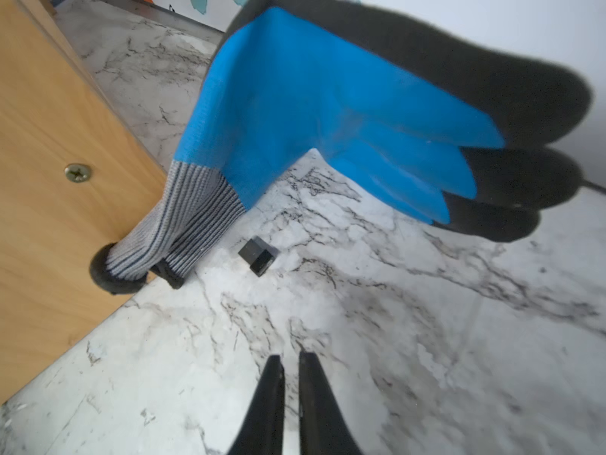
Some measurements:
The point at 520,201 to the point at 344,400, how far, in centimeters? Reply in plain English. distance from the point at 520,201 to the point at 344,400 is roughly 10.7 centimeters
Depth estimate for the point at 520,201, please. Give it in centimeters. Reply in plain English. The point at 520,201 sits 10.1 centimeters from the camera.
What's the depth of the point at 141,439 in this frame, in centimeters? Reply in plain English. The estimated depth of the point at 141,439 from the camera is 12.1 centimeters.
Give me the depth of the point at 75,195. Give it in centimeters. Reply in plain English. Looking through the camera, the point at 75,195 is about 10.4 centimeters away.
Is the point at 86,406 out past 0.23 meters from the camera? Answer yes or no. No
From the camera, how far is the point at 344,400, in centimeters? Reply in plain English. Looking through the camera, the point at 344,400 is about 12.2 centimeters away.
